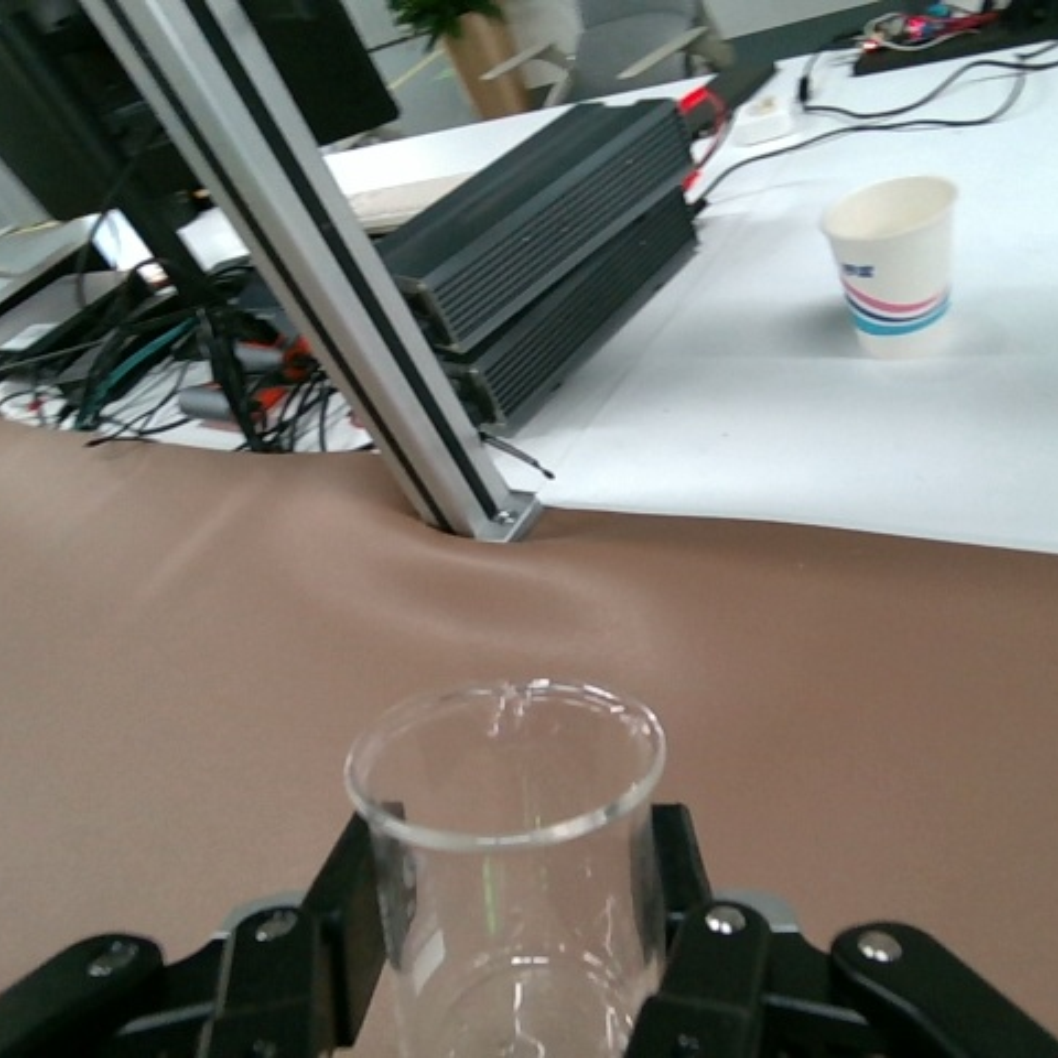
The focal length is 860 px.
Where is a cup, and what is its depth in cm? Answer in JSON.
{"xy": [503, 794], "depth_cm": 16.8}
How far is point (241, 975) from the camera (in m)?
0.10
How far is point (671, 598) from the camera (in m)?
0.41
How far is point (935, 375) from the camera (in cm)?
47.8
